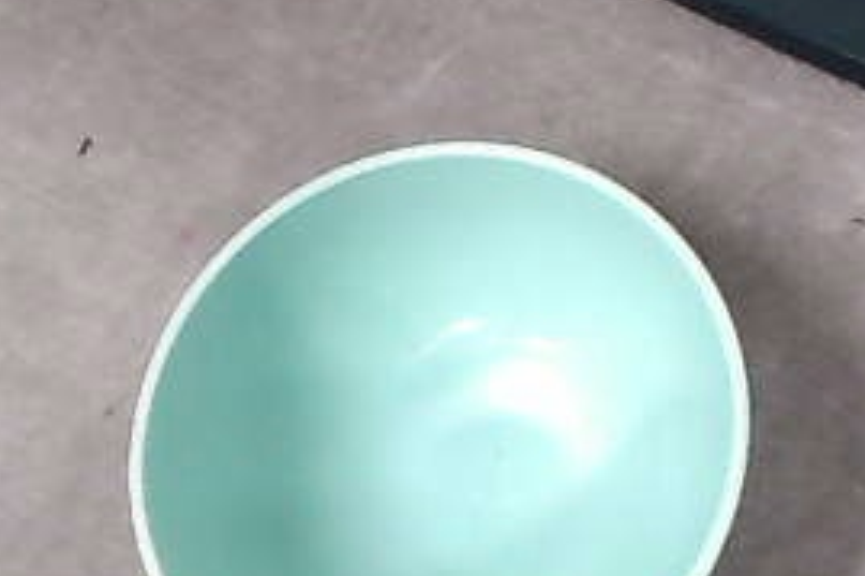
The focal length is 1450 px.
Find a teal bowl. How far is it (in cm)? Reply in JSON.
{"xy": [438, 442], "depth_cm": 32.9}
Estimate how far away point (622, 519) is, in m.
0.306
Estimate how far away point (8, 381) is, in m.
0.374
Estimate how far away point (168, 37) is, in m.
0.390
